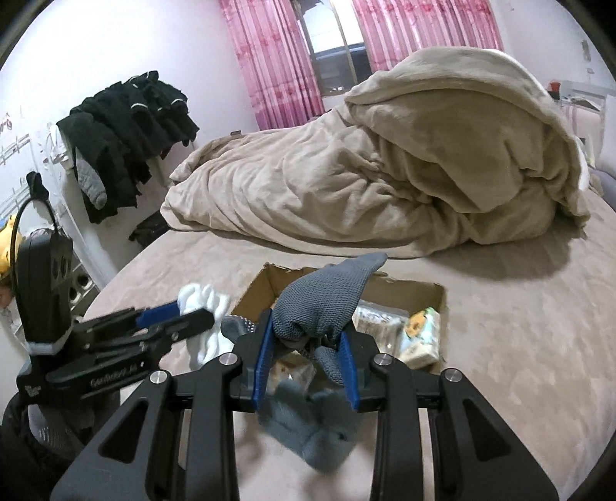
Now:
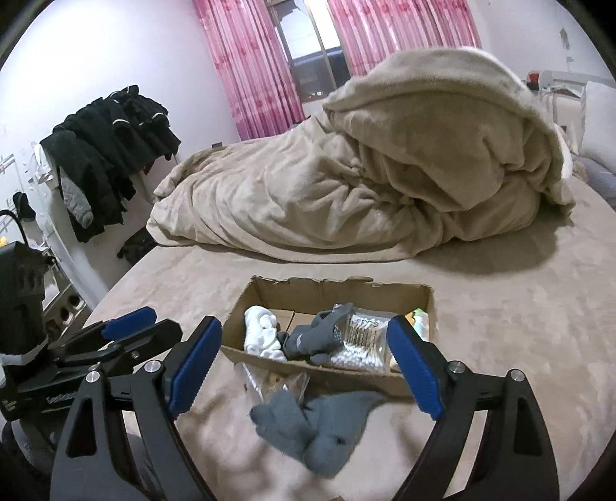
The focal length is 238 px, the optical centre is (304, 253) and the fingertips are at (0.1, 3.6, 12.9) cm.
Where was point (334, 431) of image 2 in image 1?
[336, 426]
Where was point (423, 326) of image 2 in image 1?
[434, 326]
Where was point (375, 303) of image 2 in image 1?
[388, 299]
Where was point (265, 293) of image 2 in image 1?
[276, 281]
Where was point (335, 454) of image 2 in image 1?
[336, 450]
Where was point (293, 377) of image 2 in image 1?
[299, 368]
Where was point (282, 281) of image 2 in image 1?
[295, 270]
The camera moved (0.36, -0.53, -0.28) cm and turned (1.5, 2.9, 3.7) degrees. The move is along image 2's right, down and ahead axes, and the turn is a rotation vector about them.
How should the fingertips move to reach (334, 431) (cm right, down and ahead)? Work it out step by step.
Match in image 1: (336, 426)
Lens distortion: too large to triangulate
Depth ≈ 17.5 cm
Right of the camera ≈ 2.7 cm
Down from the camera ≈ 16.7 cm
Offset = (right, down, depth) - fingertips = (2.7, 16.7, 17.5) - (0.1, 3.6, 12.9) = (2.6, 13.1, 4.6) cm
Between the fingers? no
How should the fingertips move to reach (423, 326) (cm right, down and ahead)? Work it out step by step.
Match in image 1: (434, 326)
Lens distortion: too large to triangulate
Depth ≈ 23.6 cm
Right of the camera ≈ 13.4 cm
Down from the camera ≈ 8.3 cm
Offset = (right, down, depth) - fingertips = (13.4, 8.3, 23.6) - (0.1, 3.6, 12.9) = (13.3, 4.7, 10.7) cm
Between the fingers? no
